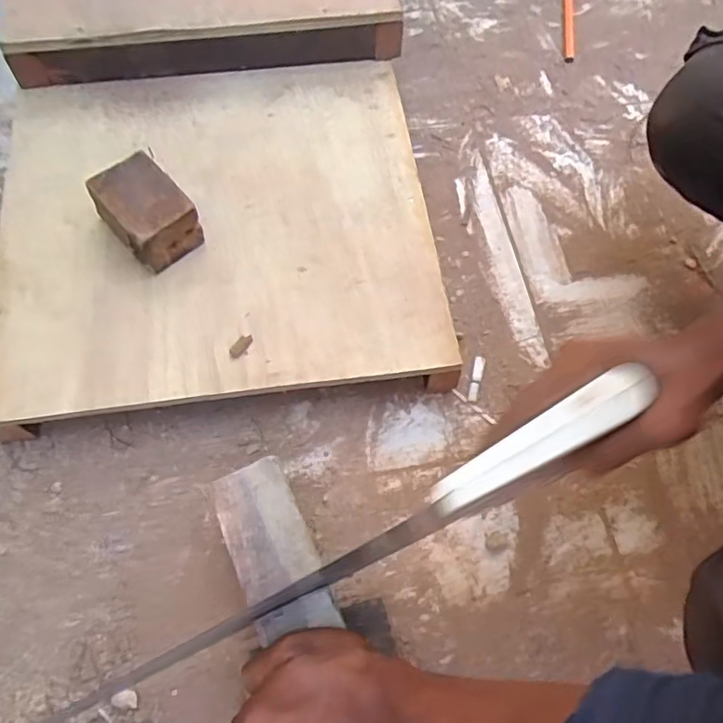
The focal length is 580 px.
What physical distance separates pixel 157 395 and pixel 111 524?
0.387 feet

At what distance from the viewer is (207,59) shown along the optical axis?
616 mm

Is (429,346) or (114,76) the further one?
(114,76)

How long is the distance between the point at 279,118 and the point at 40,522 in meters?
0.451

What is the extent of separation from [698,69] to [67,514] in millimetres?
635

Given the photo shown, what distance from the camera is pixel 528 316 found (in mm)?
584

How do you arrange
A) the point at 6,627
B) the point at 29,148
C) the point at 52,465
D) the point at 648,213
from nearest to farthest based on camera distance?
the point at 6,627
the point at 52,465
the point at 29,148
the point at 648,213

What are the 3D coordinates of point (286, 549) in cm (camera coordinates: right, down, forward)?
(-5.3, 13.2, 40.6)

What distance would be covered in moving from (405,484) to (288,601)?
0.159 m

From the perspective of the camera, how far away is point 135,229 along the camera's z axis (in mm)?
485

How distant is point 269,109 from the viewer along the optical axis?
24.18 inches

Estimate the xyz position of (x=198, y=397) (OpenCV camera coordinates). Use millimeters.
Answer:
(-136, 30, 482)

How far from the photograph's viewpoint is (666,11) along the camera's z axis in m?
0.788

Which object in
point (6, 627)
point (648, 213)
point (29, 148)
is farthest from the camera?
point (648, 213)

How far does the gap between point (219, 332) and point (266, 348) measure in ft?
0.148

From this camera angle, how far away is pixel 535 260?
61.2cm

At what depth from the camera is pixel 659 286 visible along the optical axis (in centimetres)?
60.3

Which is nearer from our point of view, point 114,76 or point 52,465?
point 52,465

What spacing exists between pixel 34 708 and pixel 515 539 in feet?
1.309

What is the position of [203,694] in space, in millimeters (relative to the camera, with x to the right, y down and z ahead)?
(-120, 253, 438)

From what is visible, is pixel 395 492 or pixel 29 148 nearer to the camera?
pixel 395 492

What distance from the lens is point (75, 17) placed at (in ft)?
1.912

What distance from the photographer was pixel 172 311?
0.510 metres
